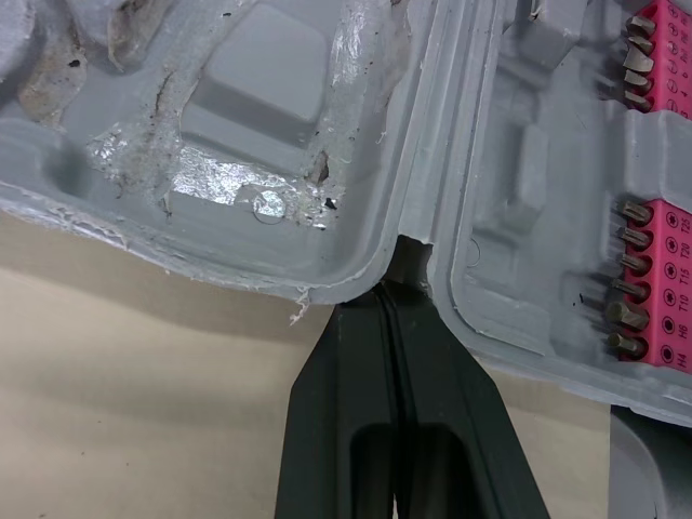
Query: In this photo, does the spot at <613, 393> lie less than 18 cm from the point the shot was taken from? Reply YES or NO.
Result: YES
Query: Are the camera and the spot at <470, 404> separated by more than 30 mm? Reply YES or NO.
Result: YES
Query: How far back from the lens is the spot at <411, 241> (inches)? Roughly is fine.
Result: That's 4 in.
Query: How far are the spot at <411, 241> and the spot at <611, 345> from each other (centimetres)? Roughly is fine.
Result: About 7 cm apart.
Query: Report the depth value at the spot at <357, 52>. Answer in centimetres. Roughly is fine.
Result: Looks like 11 cm.
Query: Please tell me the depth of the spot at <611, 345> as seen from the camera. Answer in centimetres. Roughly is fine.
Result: Approximately 12 cm.
